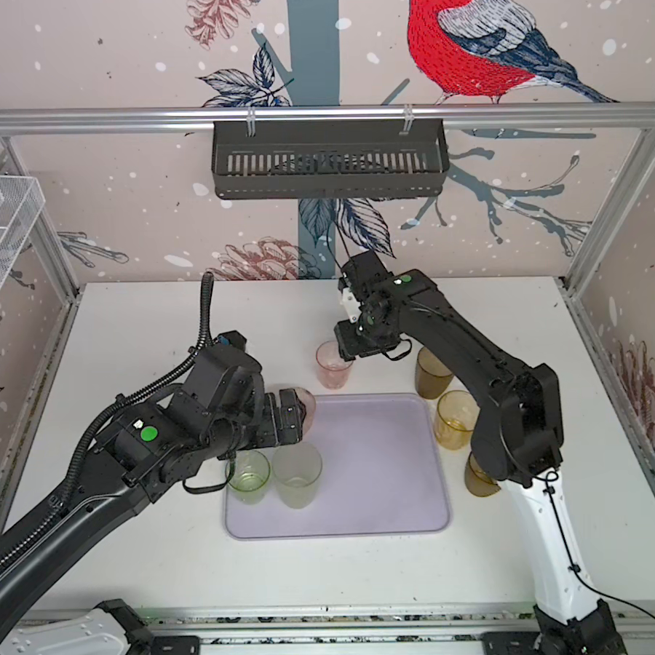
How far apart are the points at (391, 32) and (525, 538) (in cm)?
78.5
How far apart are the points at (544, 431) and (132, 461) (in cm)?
46.2
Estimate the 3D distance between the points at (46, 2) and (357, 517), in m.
0.96
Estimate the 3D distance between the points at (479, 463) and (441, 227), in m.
0.65
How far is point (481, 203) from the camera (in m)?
1.12
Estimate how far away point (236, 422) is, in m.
0.60
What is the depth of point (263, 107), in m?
0.96
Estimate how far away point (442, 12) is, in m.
0.85
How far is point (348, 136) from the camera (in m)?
0.95
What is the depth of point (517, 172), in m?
1.06
